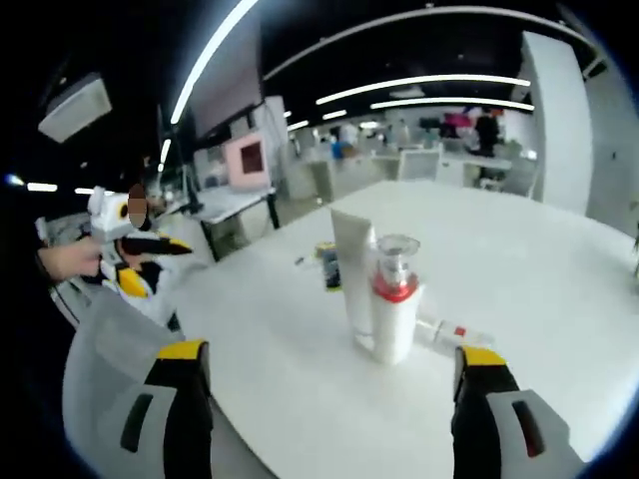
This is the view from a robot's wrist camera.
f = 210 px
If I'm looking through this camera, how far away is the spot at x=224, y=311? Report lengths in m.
0.380 metres
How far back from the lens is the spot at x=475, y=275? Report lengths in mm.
344 millimetres
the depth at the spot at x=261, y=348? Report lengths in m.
0.291 metres
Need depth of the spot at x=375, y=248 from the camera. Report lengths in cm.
18.6 centimetres
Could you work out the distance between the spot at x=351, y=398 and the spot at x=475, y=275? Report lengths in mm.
318 millimetres
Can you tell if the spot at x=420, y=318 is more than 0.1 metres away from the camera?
Yes
